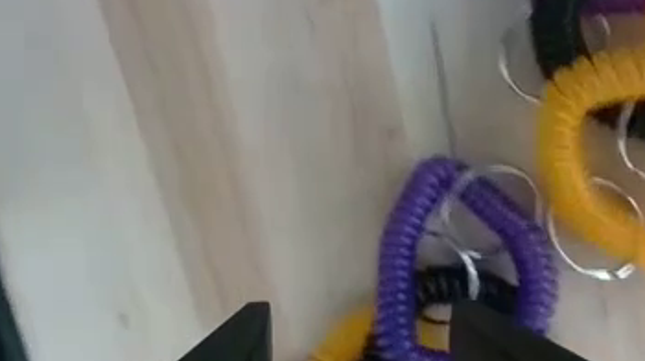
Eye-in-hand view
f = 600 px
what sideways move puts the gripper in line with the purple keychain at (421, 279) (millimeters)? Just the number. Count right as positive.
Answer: 15
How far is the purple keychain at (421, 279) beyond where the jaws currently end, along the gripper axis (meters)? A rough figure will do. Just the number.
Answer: 0.04
